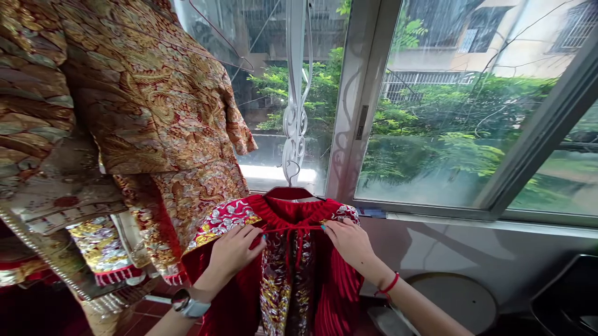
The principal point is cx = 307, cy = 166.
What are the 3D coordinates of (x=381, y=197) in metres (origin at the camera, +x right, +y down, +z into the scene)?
(0.408, 0.226, 0.820)

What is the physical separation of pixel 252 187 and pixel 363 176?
1.710m

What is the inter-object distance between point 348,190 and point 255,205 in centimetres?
55.6

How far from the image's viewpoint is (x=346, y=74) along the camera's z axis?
22.39 inches

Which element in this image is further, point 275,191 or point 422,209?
point 422,209

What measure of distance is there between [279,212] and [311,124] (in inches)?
203.64

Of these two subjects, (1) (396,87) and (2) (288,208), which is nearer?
(2) (288,208)

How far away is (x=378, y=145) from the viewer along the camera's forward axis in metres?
3.292

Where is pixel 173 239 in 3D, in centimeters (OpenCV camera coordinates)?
(-39.6, 28.6, 44.1)

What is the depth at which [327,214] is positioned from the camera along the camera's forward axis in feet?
1.307

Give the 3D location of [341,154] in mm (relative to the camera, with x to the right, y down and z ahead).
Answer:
(164, -76, 715)

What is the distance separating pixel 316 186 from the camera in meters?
0.827

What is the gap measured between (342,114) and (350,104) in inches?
2.29

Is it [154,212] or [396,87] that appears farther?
[396,87]

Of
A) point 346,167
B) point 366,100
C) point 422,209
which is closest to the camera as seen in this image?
point 366,100

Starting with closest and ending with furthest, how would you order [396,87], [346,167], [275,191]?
[275,191]
[346,167]
[396,87]

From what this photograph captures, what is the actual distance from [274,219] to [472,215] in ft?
3.562

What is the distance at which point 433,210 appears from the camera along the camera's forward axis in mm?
803

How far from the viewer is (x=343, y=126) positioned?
65.7 centimetres

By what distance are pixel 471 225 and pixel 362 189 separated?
627 millimetres

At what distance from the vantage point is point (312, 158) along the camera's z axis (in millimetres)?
752

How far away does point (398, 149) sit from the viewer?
134.68 inches

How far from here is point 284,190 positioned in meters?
0.373
